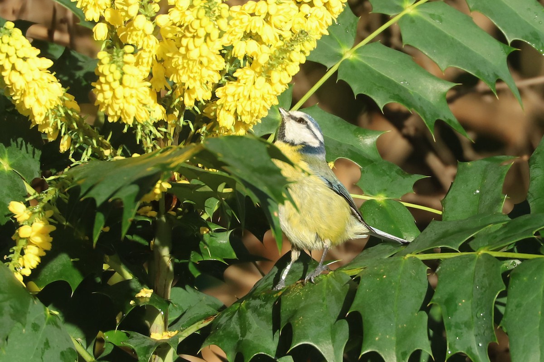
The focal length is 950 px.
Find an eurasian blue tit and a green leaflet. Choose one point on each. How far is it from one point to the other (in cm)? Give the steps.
Eurasian blue tit: pixel (314, 195), depth ≈ 63.3 cm
Green leaflet: pixel (398, 83), depth ≈ 62.1 cm
Offset in the image plane ≈ 9.2 cm
Depth offset = 63.3 - 62.1 = 1.2 cm
Distance = √(offset in the image plane² + depth offset²) = √(9.2² + 1.2²) = 9.3 cm
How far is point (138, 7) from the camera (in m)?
0.48
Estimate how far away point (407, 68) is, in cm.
62.7
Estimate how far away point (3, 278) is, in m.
0.47
